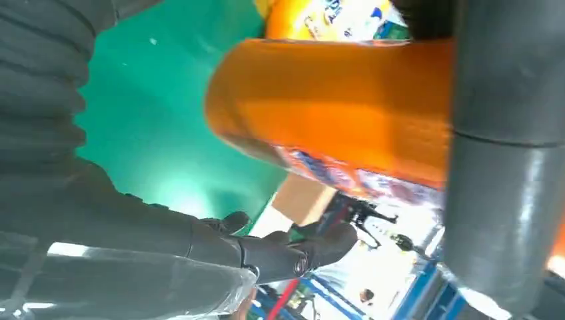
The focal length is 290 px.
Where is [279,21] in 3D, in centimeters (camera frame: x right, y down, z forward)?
(-0.5, -20.3, 41.6)

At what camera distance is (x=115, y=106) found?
28.7 centimetres

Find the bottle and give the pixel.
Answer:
(334,107)

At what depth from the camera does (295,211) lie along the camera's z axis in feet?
2.92

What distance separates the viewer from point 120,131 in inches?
12.15

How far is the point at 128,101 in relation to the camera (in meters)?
0.30

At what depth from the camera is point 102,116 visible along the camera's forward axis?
0.28 meters

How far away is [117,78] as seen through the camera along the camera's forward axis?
0.898ft

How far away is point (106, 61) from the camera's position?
25.6 centimetres

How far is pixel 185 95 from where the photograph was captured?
0.37 m

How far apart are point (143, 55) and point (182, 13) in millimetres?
62

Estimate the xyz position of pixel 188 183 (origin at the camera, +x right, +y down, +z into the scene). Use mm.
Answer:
(-158, 35, 480)

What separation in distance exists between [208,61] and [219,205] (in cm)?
35.4
